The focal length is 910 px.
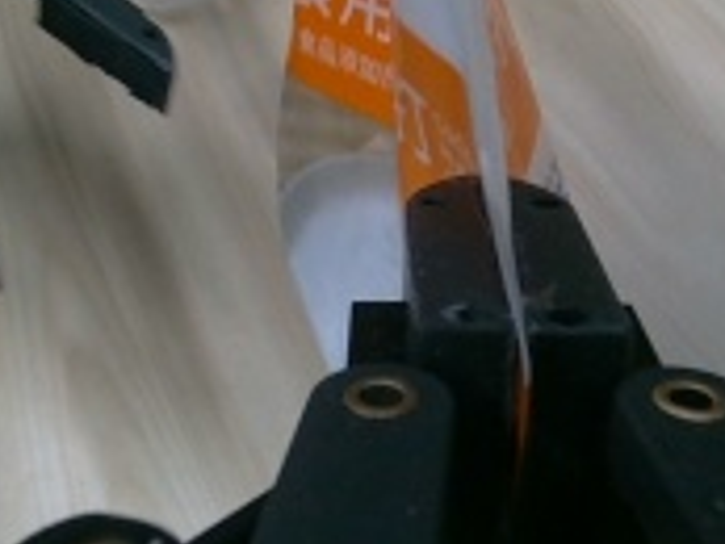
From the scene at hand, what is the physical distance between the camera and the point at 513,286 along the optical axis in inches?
3.34

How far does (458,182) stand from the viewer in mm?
116

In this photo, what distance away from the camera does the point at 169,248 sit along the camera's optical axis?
285mm

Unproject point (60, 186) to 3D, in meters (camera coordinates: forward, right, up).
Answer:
(0.307, -0.101, 0.029)

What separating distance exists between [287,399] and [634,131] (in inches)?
5.04

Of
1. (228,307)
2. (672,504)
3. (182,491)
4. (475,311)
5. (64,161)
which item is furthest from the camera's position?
(64,161)

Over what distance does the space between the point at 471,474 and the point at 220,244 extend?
0.210 meters

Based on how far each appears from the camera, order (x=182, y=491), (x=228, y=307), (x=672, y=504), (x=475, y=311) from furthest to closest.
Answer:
1. (x=228, y=307)
2. (x=182, y=491)
3. (x=475, y=311)
4. (x=672, y=504)

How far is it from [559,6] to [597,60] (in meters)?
0.028

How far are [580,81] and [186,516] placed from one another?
17.2 cm

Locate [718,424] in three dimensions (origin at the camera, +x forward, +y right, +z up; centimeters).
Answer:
(6.8, 2.7, -1.1)

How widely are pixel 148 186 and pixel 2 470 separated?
97 millimetres

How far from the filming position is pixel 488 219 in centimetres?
9.8

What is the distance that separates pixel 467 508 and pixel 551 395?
12 millimetres

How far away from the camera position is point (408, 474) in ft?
0.211

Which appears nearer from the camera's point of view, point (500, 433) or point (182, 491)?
point (500, 433)

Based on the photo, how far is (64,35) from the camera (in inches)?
8.61

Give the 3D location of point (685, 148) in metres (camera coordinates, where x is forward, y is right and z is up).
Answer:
(0.260, 0.094, 0.036)

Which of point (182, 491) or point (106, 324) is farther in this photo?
point (106, 324)

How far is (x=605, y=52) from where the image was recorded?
0.283 m

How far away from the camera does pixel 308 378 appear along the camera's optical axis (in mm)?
253

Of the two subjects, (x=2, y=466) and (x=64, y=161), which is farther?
(x=64, y=161)

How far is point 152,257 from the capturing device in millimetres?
285
